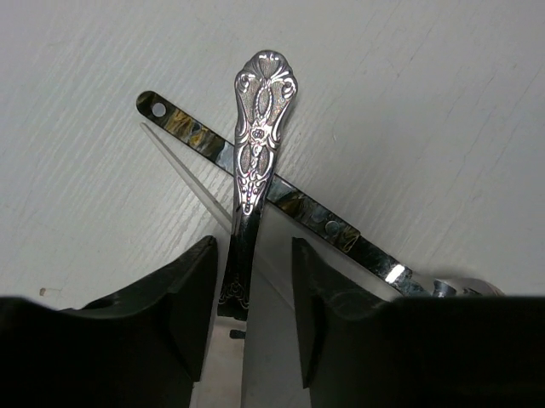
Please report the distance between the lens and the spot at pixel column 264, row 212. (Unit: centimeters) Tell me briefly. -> Around 15.5 cm.
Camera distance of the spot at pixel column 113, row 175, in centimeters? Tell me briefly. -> It's roughly 15.5 cm from the lens.
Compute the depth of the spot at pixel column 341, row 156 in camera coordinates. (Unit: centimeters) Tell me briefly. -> Close to 15.6 cm.
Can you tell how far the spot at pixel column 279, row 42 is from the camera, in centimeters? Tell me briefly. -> It's roughly 15.5 cm from the lens.
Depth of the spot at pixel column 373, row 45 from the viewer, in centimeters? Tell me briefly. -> Around 15.5 cm.
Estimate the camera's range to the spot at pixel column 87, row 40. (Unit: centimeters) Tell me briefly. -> About 15.4 cm.
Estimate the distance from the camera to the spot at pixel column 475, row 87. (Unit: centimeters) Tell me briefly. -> Looks like 15.6 cm.
